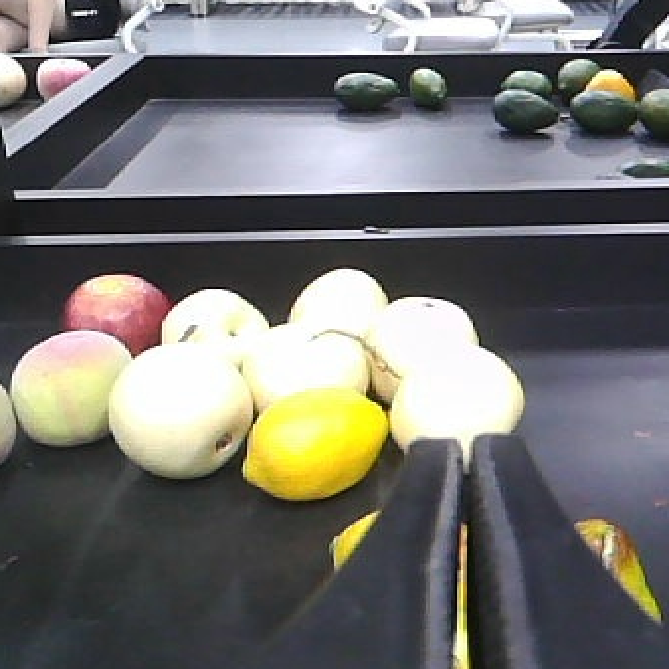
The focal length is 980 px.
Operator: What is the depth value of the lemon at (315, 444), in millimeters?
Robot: 577 millimeters
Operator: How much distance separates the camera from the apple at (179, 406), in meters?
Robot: 0.590 meters
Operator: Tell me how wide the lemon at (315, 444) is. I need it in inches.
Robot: 3.2 inches
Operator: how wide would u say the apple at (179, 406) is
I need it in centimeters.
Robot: 8.6 centimeters
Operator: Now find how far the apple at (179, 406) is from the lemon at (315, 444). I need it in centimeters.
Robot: 8.7 centimeters
